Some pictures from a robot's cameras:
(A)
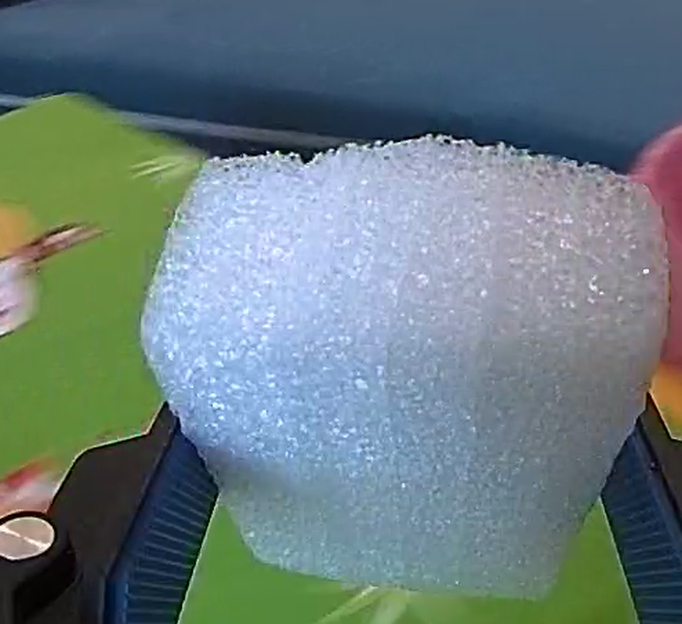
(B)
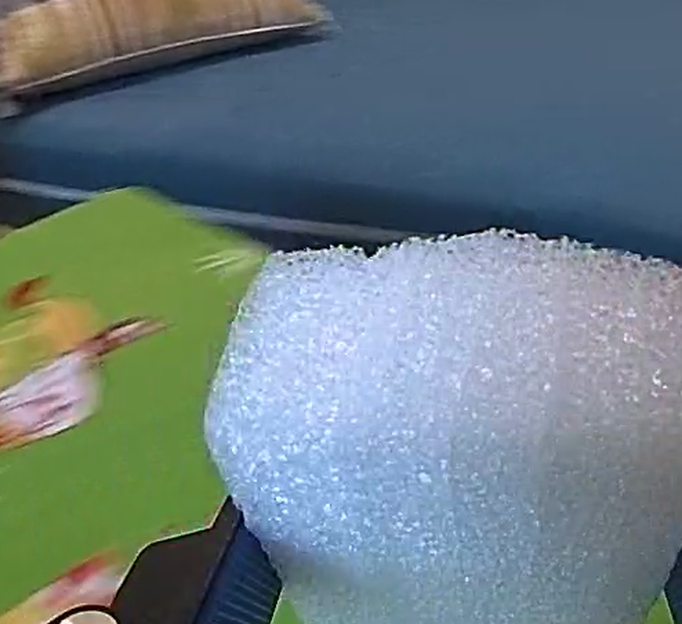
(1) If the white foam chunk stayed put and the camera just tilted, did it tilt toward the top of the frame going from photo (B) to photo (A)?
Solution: no
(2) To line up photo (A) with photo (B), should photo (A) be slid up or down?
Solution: down
